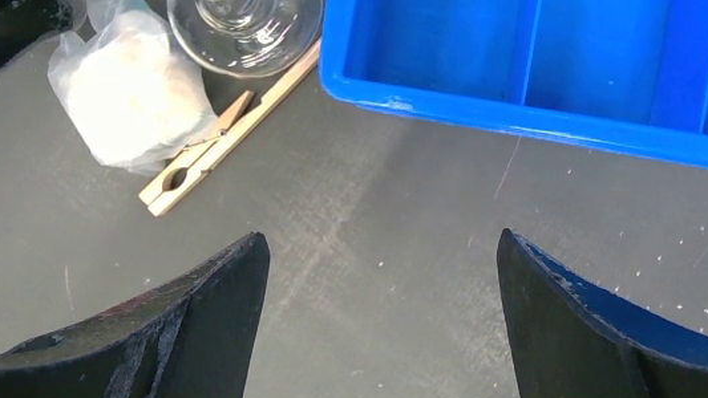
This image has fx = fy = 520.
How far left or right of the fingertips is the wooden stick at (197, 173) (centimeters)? Left: 10.9 cm
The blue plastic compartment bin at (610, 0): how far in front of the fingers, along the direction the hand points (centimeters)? 18.5 cm
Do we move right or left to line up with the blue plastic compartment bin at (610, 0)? Right
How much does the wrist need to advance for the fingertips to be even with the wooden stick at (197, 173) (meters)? 0.111 m
